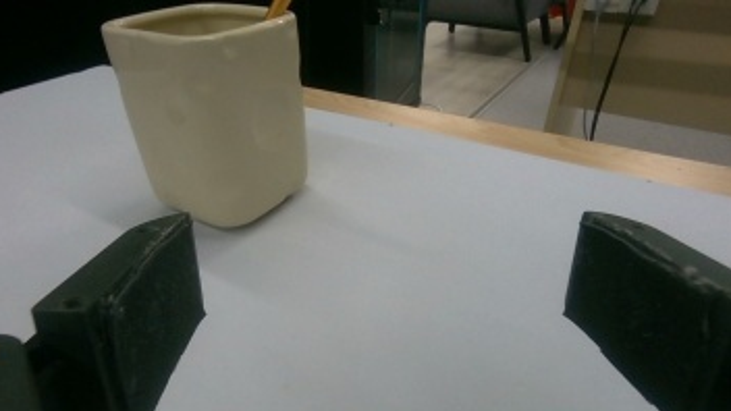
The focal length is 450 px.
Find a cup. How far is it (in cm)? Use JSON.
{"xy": [204, 59], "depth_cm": 20.4}
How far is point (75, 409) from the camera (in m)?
0.066
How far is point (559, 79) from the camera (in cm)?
138.9
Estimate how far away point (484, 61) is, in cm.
310.2
